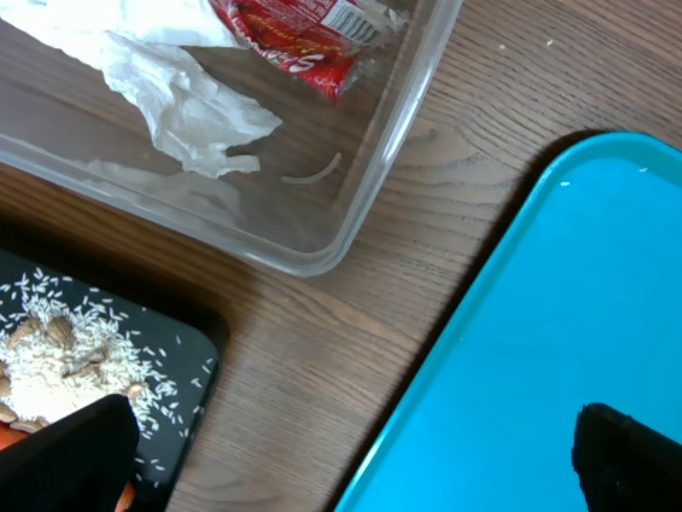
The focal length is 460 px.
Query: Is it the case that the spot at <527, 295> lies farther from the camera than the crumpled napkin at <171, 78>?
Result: Yes
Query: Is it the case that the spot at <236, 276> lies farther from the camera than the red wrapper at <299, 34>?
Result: Yes
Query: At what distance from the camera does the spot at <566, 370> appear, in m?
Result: 0.299 meters
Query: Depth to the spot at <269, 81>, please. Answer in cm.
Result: 26.5 centimeters
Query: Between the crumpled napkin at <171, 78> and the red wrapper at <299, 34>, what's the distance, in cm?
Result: 6.6 centimeters
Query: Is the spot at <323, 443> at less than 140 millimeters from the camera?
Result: No
